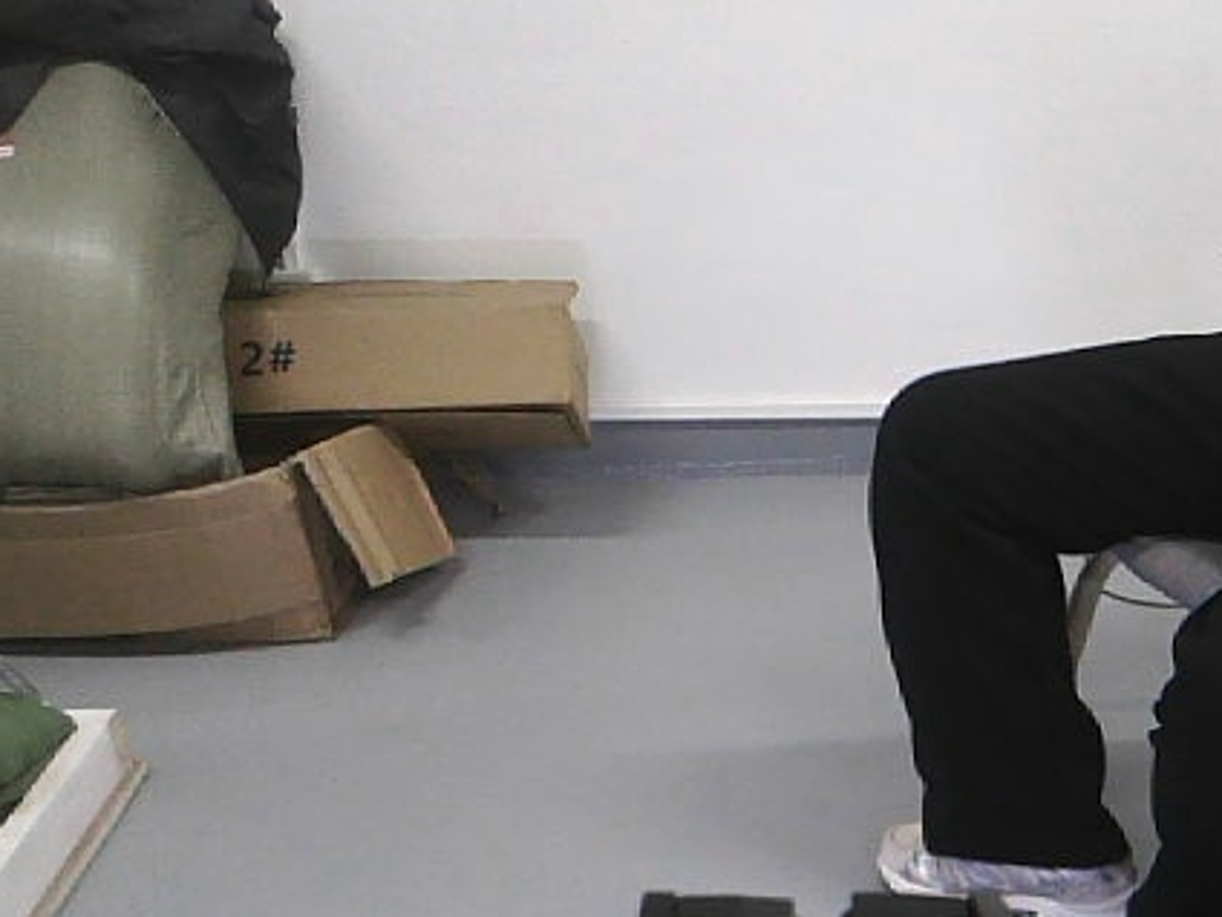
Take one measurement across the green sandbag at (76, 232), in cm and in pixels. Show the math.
Real size ≈ 56.9 cm
Edges: (76, 64), (76, 497)
Size in the image = 497 − 64 = 433 px
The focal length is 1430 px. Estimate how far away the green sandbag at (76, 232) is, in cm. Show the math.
Depth = focal length × real size / size in the image = 1430 × 56.9 / 433 = 187.9 cm
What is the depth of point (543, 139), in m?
2.16
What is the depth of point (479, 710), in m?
1.82
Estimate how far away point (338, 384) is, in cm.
204.7
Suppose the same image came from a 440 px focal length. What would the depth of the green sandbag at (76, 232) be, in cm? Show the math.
Depth = focal length × real size / size in the image = 440 × 56.9 / 433 = 57.8 cm
